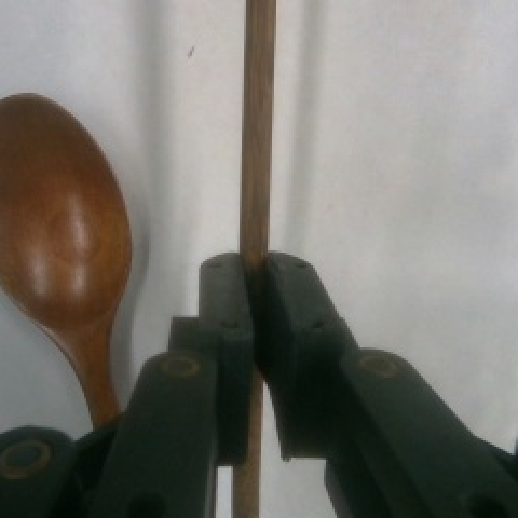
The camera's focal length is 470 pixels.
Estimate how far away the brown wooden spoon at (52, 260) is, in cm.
13.1
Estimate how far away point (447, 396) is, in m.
0.17
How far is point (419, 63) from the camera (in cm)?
15.7
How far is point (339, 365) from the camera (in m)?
0.07
